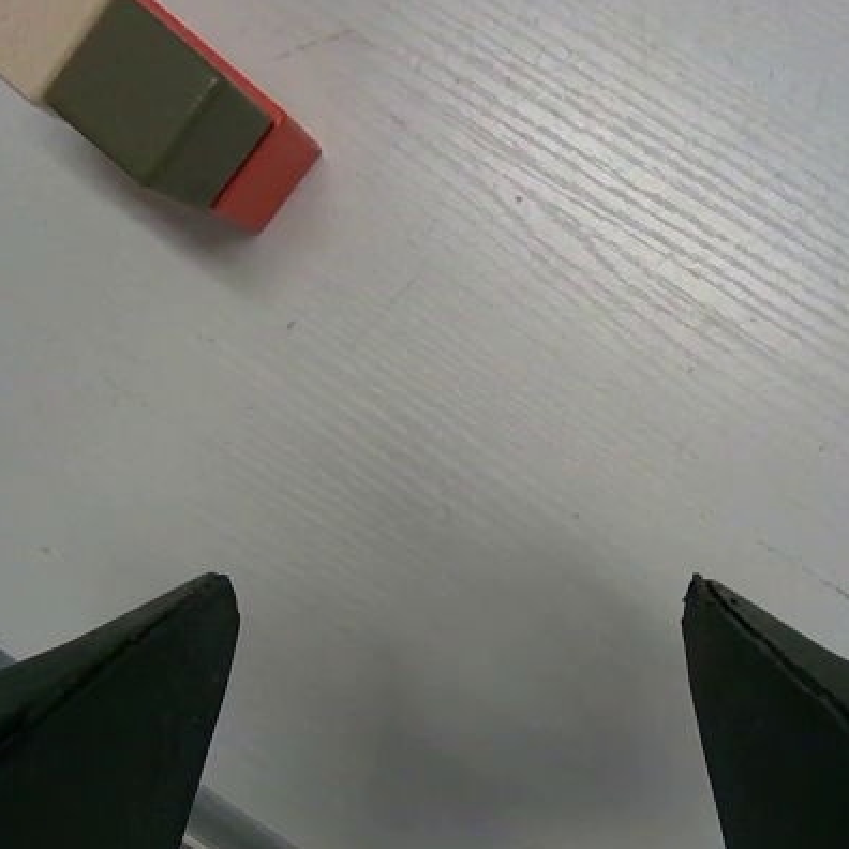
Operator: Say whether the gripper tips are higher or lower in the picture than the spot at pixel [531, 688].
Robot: higher
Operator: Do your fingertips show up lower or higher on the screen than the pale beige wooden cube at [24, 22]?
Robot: lower
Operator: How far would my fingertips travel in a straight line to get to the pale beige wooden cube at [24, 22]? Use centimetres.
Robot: 15.0 cm
